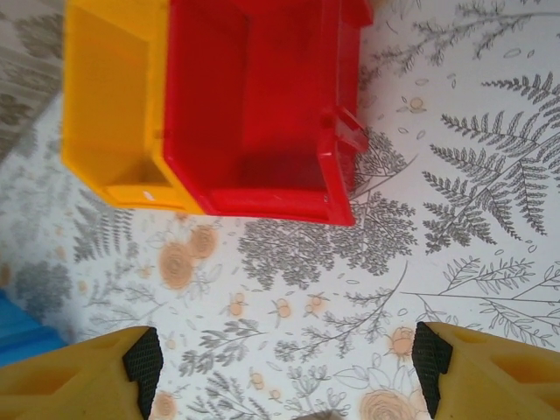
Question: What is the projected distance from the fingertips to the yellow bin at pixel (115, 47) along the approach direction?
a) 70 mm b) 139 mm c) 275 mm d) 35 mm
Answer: c) 275 mm

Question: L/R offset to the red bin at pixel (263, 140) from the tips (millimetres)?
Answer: Left by 15 mm

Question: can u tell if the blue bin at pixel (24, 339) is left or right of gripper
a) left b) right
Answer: a) left

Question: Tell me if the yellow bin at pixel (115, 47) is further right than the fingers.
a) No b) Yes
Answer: a) No

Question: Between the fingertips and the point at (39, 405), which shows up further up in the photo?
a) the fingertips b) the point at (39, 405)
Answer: a) the fingertips

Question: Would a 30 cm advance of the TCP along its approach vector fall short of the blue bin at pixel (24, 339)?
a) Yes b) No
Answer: b) No

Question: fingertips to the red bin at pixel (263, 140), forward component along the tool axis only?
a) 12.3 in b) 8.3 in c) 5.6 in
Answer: b) 8.3 in

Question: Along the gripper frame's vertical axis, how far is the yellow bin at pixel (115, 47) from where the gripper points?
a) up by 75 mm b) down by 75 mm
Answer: a) up by 75 mm

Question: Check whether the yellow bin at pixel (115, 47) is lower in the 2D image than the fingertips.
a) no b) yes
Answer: a) no

